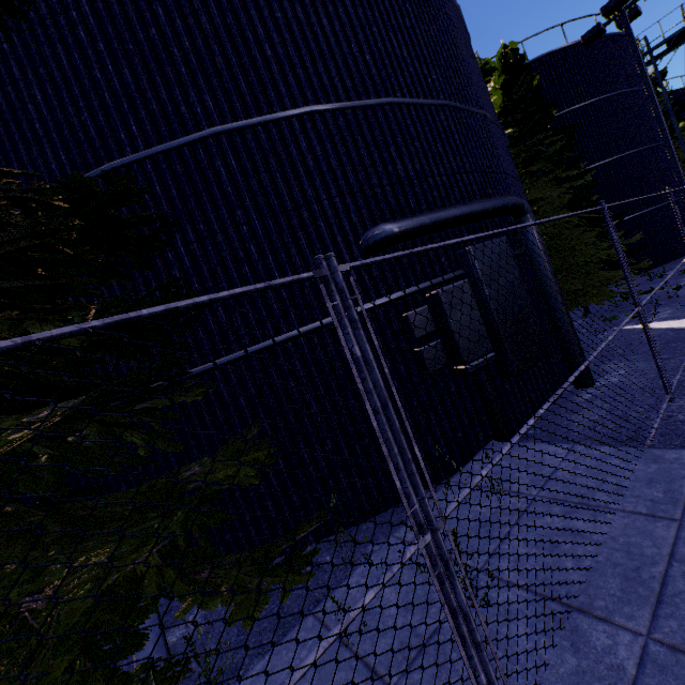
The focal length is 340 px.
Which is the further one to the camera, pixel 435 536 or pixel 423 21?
pixel 423 21

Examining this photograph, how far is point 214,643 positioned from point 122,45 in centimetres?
776

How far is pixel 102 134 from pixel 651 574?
7.71m

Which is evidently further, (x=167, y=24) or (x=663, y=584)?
(x=167, y=24)

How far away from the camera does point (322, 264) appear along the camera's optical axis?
1.88 metres

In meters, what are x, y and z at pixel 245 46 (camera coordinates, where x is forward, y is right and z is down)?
(5.04, -1.42, -4.35)

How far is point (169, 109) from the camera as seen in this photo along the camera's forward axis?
484 centimetres

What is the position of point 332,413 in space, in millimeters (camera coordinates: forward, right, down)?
(5027, -149, 1045)

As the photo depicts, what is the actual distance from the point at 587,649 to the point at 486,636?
91 centimetres

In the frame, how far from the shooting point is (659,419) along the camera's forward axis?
15.2ft

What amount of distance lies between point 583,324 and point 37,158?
14.5 metres

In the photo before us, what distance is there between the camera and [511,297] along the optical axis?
19.7 feet

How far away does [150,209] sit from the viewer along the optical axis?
4832mm

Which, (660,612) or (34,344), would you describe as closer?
(34,344)

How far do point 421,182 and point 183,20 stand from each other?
4146 millimetres

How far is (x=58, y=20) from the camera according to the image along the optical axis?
474 cm

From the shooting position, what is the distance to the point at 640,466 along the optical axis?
382cm

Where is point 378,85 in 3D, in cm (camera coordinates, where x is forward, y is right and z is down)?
(568, 59, -427)

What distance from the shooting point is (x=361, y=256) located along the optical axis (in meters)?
5.24

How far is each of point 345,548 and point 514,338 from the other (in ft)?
13.9

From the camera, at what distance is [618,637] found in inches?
90.9

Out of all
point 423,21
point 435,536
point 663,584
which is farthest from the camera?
point 423,21

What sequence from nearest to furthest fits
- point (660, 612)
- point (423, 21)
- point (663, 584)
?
point (660, 612)
point (663, 584)
point (423, 21)
